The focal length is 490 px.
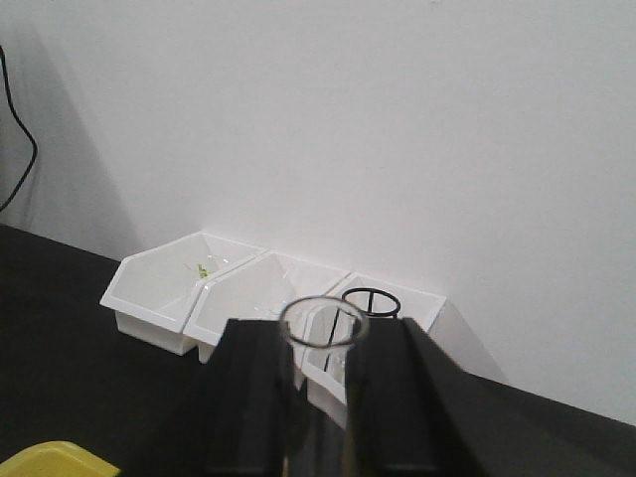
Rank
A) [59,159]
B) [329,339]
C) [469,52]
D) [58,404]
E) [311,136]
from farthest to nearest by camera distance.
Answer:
[59,159]
[311,136]
[469,52]
[58,404]
[329,339]

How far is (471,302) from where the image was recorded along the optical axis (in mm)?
747

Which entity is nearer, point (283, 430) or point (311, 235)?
point (283, 430)

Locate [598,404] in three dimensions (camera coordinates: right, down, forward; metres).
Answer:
(0.396, 0.258, 0.696)

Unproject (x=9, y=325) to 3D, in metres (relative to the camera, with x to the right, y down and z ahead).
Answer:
(-0.485, 0.162, 0.775)

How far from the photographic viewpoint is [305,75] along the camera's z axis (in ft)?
2.571

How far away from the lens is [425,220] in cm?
75.0

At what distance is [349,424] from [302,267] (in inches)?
29.96

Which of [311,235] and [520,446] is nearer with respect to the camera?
[520,446]

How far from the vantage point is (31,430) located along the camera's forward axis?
0.564 meters

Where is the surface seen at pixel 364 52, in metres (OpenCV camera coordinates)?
(0.069, -0.256, 0.736)

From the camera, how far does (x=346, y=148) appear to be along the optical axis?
781 mm

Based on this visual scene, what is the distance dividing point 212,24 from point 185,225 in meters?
0.374

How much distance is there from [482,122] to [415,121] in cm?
9.3

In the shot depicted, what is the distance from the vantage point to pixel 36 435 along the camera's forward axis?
55.7 centimetres

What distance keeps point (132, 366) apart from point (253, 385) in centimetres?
68.4

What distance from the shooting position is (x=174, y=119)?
36.09 inches

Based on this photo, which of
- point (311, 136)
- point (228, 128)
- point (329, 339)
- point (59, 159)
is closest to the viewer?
point (329, 339)

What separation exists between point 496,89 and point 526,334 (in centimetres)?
35.4

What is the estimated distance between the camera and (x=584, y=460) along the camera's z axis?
6.8 centimetres

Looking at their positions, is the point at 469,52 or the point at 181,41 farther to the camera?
the point at 181,41

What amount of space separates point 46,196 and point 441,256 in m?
0.898

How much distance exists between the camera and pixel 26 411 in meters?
0.594
